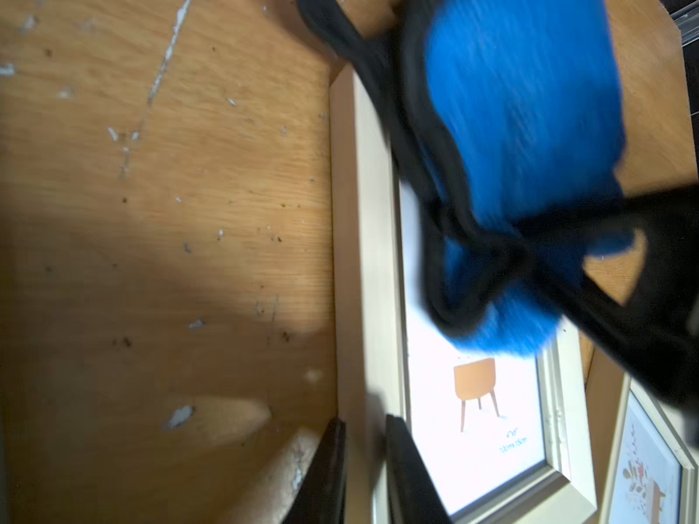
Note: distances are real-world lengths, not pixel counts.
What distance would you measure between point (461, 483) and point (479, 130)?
13.2cm

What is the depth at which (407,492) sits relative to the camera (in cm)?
6.2

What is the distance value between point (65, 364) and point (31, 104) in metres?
0.062

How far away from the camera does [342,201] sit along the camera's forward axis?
0.108 metres

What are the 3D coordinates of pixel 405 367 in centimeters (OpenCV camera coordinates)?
(2.1, 3.8, 11.2)

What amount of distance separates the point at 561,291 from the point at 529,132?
55 mm

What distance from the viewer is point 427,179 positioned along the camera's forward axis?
11.0 centimetres

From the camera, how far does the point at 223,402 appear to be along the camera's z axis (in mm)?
91

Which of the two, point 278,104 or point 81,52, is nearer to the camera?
point 81,52

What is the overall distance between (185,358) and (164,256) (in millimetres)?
29

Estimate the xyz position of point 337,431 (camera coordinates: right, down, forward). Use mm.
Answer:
(-3, 44, 81)

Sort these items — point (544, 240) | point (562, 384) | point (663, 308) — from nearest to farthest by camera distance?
point (663, 308)
point (544, 240)
point (562, 384)

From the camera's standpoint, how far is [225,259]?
9.5cm

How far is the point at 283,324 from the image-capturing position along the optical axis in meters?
0.102

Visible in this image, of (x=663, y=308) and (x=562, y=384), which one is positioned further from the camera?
(x=562, y=384)

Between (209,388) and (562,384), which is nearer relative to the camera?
(209,388)

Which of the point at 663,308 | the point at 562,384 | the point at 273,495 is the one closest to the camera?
the point at 273,495

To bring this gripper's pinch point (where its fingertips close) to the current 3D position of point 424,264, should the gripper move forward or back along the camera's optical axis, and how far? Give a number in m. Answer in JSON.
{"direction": "forward", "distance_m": 0.025}

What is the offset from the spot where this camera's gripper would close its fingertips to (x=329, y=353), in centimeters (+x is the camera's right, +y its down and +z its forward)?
(-0.9, -1.9, 1.5)

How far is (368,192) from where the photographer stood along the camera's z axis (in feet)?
0.338

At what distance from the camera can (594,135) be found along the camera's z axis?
0.100 meters

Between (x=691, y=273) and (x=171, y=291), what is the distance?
5.94 inches

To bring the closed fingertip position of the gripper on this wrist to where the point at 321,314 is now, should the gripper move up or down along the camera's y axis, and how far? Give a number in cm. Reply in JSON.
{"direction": "up", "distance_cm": 3.2}

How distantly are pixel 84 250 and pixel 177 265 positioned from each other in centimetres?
2.1

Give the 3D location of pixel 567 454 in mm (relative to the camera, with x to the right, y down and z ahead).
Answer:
(111, 92, 146)

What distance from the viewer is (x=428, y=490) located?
6.2cm

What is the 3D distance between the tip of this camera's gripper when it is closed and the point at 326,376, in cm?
2.0
